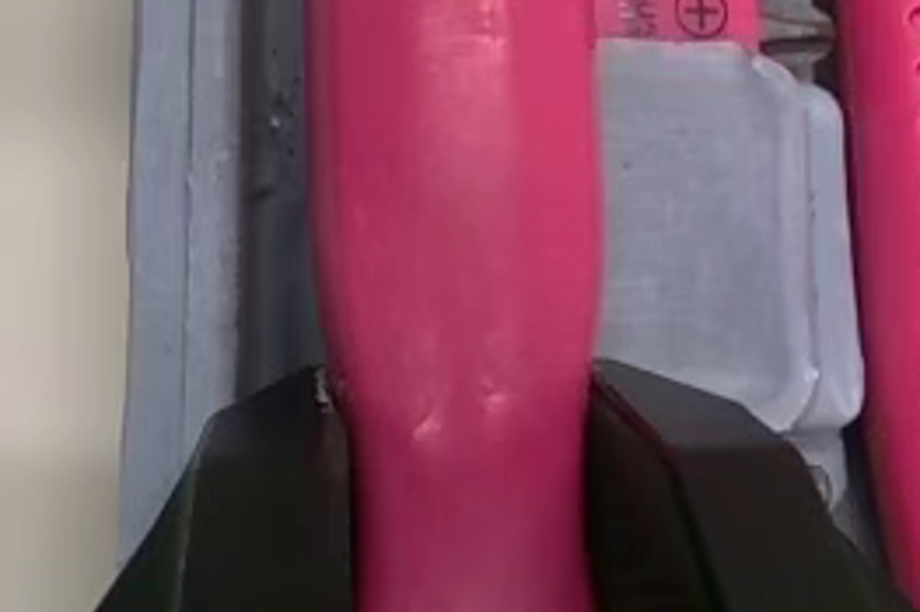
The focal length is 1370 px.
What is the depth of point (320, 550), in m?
0.072
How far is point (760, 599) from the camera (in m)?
0.066
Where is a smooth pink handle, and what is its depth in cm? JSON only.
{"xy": [449, 47], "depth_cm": 9.3}
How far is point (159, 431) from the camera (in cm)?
9.7
